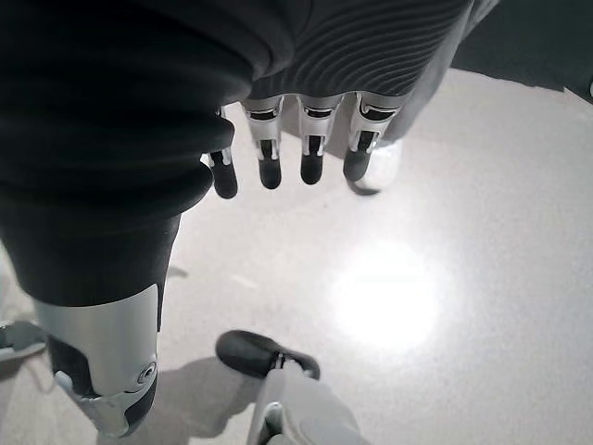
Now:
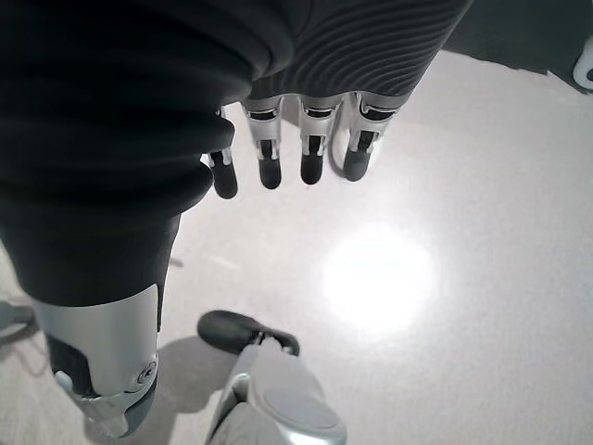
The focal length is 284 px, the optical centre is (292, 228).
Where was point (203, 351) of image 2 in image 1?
[221, 373]
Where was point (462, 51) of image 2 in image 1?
[477, 70]
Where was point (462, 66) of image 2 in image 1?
[478, 84]
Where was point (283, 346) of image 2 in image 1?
[304, 369]
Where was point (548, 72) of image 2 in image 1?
[564, 89]
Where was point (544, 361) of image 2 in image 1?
[575, 385]
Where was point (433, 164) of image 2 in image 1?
[452, 181]
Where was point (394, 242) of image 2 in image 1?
[414, 261]
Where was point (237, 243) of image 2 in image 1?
[256, 261]
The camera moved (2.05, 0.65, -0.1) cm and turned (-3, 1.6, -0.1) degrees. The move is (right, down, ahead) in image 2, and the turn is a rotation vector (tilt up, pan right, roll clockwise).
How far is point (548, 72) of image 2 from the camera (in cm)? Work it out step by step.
Match in image 1: (564, 89)
Lens distortion: small
With the camera's turn undone = (564, 89) rotated by (3, -1.6, 0.1) degrees = (556, 75)
Shift in x = 556 - 548 = 8 px, too small to triangulate
Depth by eye ≈ 62.9 cm
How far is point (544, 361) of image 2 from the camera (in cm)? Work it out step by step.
Match in image 1: (575, 385)
Lens distortion: small
With the camera's turn undone = (575, 385) rotated by (3, -1.6, 0.1) degrees = (552, 363)
Shift in x = 552 - 544 = 8 px, too small to triangulate
Depth by eye ≈ 53.4 cm
